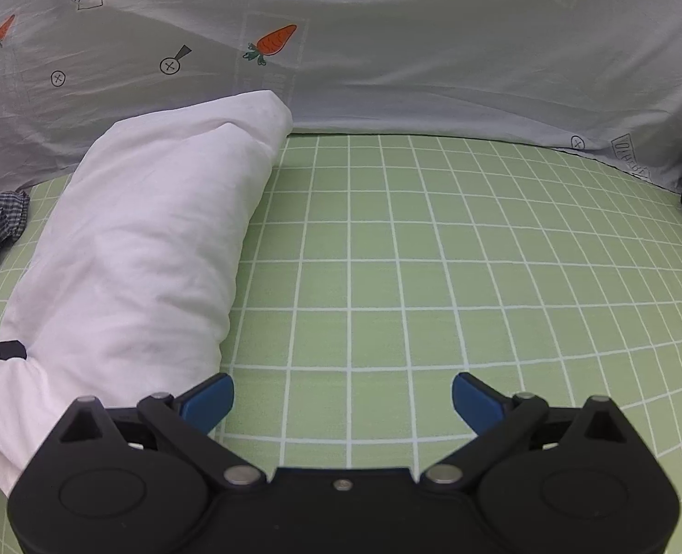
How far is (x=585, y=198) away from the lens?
1.110 feet

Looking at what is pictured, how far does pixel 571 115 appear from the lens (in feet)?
1.268

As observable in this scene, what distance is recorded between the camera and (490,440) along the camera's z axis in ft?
0.208

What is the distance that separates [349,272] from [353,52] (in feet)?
0.953

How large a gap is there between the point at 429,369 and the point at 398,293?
0.064m

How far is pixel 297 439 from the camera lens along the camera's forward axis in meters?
0.184

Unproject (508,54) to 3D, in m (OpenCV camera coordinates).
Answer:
(0.218, -0.296, 0.346)

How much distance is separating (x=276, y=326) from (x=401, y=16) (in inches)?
14.69

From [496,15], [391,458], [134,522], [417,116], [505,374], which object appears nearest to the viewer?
[134,522]

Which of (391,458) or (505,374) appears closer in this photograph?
(391,458)

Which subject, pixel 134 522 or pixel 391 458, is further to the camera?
pixel 391 458

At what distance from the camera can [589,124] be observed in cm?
38.6

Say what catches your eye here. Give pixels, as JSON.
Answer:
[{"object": "garment", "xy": [145, 257]}]

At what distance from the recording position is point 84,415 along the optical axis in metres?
0.067

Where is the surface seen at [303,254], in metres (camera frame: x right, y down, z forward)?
(-0.030, -0.018, 0.278)

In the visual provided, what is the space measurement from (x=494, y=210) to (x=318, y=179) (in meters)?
0.182

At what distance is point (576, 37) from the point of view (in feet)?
0.974

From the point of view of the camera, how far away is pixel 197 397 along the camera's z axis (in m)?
0.096
